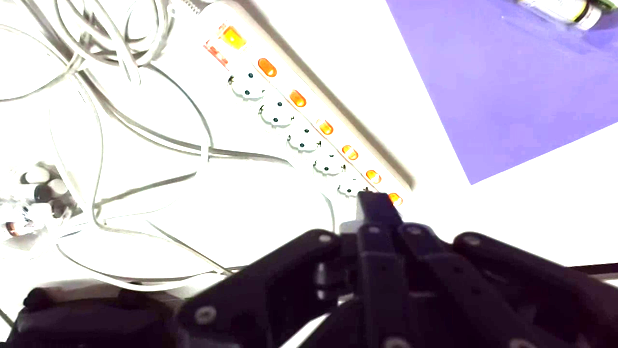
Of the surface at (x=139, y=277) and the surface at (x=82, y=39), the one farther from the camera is the surface at (x=139, y=277).
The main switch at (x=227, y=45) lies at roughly 13 inches from the camera.
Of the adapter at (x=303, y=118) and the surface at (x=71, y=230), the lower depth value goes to the adapter at (x=303, y=118).
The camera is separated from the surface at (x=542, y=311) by 4 inches.
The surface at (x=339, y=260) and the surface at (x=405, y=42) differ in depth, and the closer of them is the surface at (x=339, y=260).
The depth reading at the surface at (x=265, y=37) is 14 inches.
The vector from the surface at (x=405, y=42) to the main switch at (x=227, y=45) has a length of 7 inches.
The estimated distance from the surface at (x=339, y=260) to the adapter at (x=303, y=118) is 11 inches.
